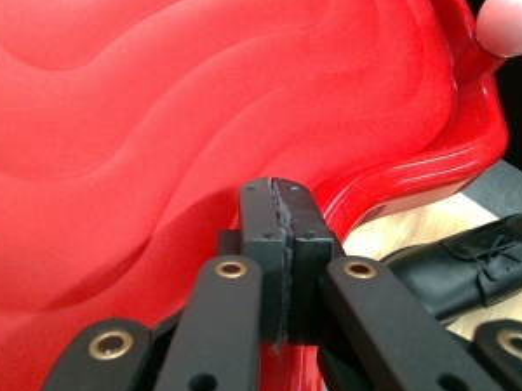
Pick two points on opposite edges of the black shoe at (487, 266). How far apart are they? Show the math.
Physical size ≈ 8.3 cm
Endpoints: (475, 228), (499, 301)
Size in the image = √((499 − 475)² + (301 − 228)²) = 77 px
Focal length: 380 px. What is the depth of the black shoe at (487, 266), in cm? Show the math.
Depth = focal length × physical size / size in the image = 380 × 8.3 / 77 = 41.0 cm
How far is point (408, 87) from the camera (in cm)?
16.0
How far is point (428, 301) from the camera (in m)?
0.408
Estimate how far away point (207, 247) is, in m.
0.115
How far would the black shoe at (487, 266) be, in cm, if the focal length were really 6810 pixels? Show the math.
Depth = focal length × physical size / size in the image = 6810 × 8.3 / 77 = 734.1 cm
